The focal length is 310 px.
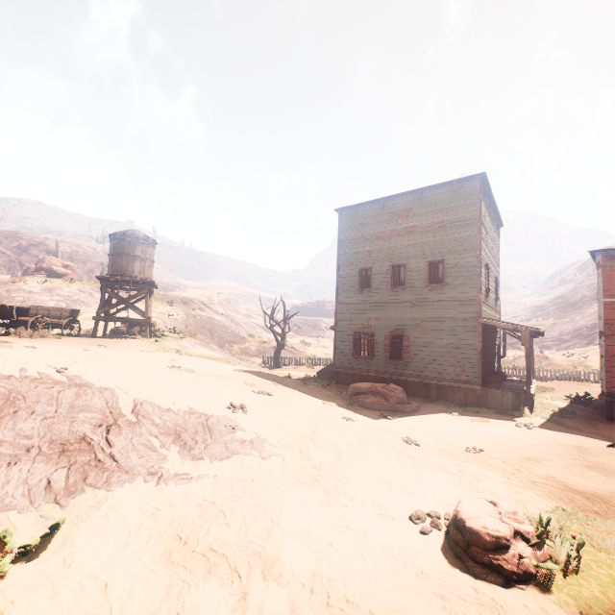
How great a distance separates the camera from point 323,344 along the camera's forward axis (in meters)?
44.8

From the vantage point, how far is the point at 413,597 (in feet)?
12.2

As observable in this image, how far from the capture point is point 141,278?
1858cm

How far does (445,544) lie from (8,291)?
3551 centimetres

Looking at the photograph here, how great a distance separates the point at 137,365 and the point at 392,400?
10317 mm

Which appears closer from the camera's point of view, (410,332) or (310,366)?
(410,332)

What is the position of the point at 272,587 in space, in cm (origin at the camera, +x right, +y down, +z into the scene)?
(-43, 342, 376)

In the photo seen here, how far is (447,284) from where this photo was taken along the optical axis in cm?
1549

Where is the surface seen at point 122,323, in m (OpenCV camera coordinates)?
(-13.58, 1.16, 22.58)

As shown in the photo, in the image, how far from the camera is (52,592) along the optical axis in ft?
11.7

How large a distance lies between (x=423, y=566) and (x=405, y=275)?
14198 millimetres

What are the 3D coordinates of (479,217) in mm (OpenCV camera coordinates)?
(8322, -4335, 14836)

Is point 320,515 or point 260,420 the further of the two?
point 260,420

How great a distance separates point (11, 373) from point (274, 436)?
19.0 ft

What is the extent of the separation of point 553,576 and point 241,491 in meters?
4.96

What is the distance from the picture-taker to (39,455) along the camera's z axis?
17.8 feet

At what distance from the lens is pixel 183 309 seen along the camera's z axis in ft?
118

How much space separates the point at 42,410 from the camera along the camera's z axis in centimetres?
598

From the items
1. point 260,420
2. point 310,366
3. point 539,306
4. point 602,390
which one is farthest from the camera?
point 539,306

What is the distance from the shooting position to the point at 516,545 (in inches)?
167

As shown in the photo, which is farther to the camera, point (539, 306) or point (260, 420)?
point (539, 306)

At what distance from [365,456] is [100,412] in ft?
19.9

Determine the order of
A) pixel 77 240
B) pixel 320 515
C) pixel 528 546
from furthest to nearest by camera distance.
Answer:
pixel 77 240
pixel 320 515
pixel 528 546
